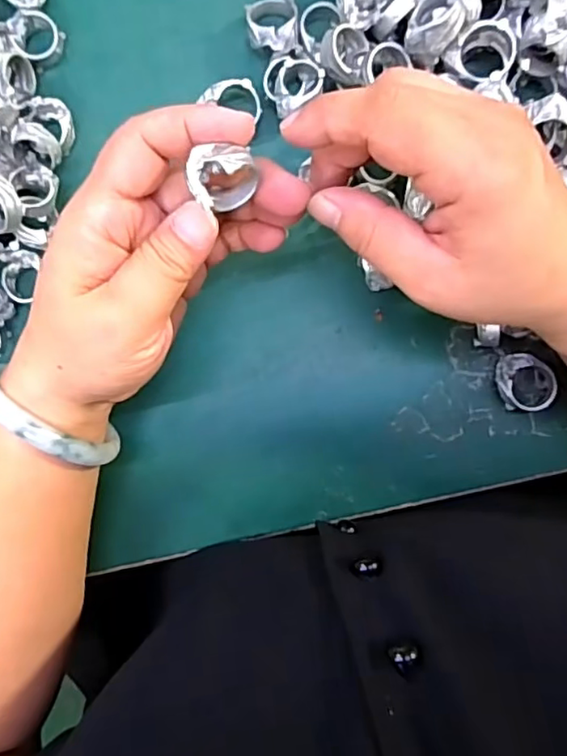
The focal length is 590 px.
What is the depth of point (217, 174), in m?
0.207
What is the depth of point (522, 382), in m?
0.281
